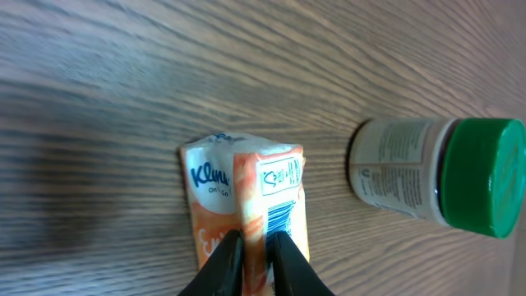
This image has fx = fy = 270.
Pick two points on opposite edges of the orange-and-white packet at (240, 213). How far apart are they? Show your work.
True size ~ 4.9 cm
Opposite edges: (191, 216), (304, 210)
Size in the image = sqrt((304 - 191)**2 + (216 - 210)**2) = 113 px
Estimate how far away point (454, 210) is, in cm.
14.2
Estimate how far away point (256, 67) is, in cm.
14.3
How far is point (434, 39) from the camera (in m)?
0.262
